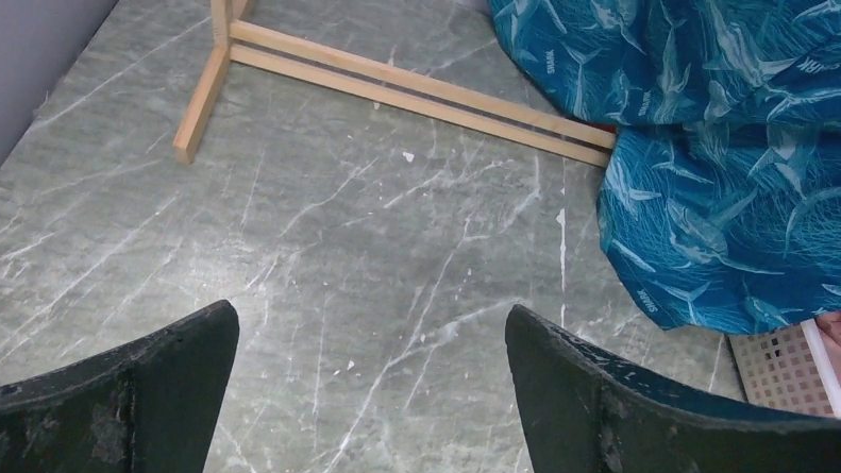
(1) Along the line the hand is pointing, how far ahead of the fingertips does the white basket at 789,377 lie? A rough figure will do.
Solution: Roughly 0.09 m.
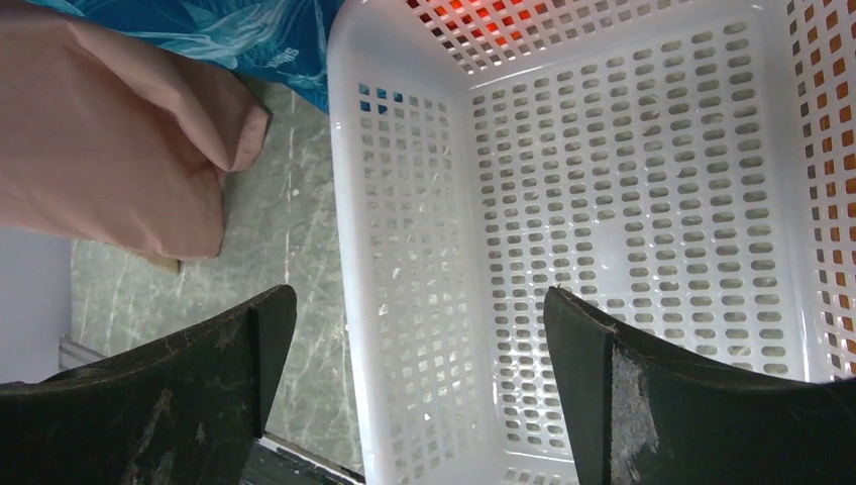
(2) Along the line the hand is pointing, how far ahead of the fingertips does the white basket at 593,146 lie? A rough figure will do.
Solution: Roughly 0.15 m.
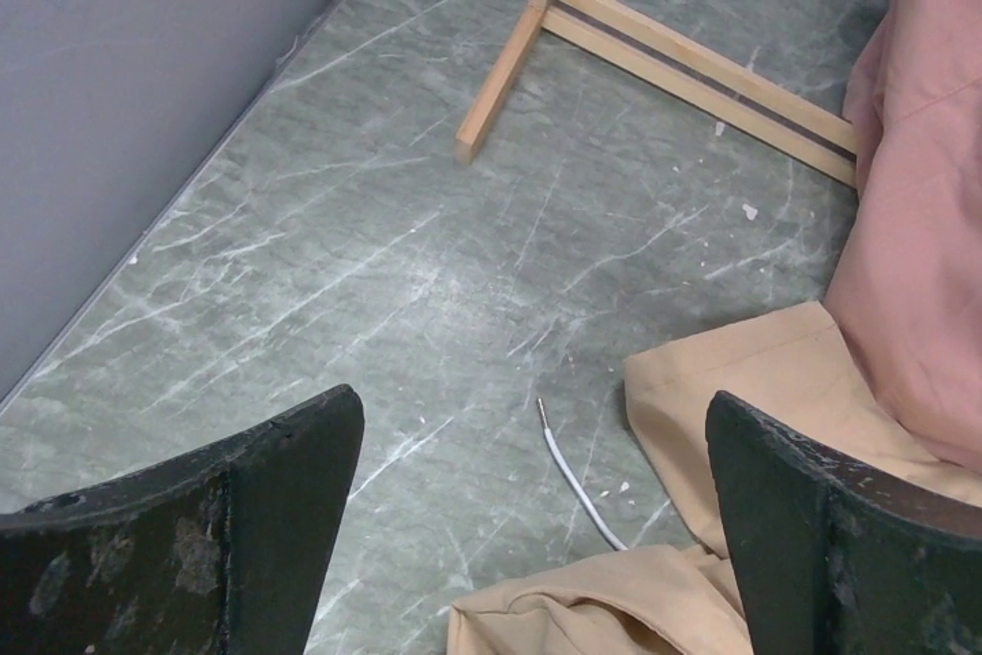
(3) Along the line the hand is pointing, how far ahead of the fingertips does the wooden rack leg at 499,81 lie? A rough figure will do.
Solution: Roughly 0.29 m.
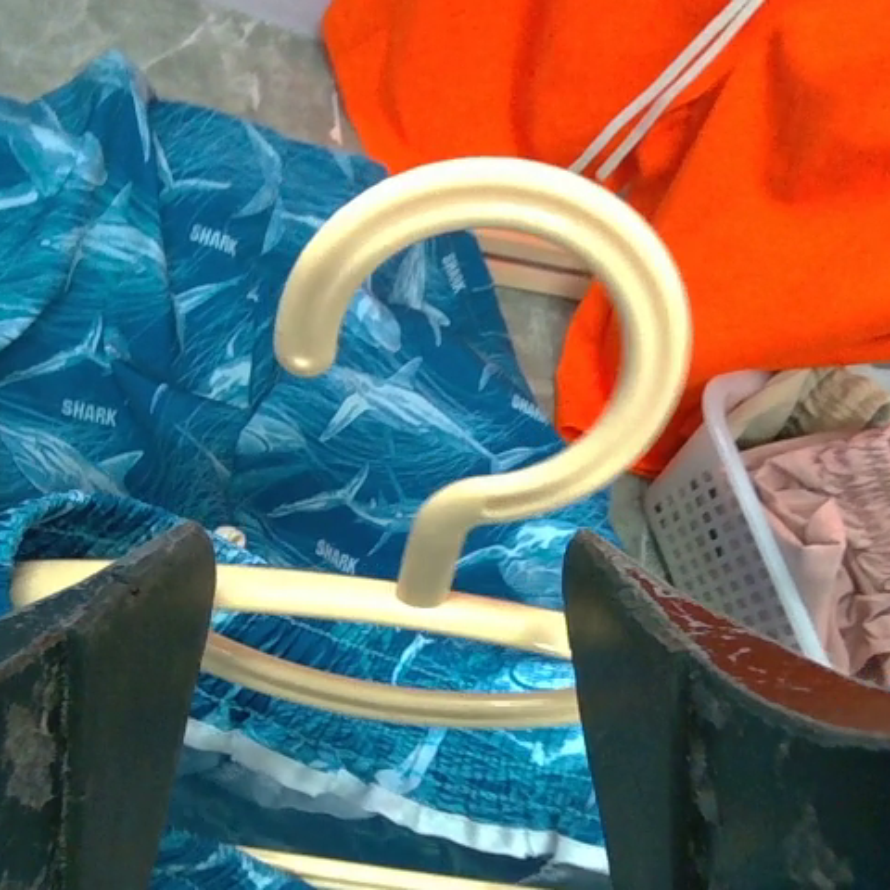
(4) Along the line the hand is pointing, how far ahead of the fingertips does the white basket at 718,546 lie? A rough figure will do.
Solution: Roughly 0.17 m.
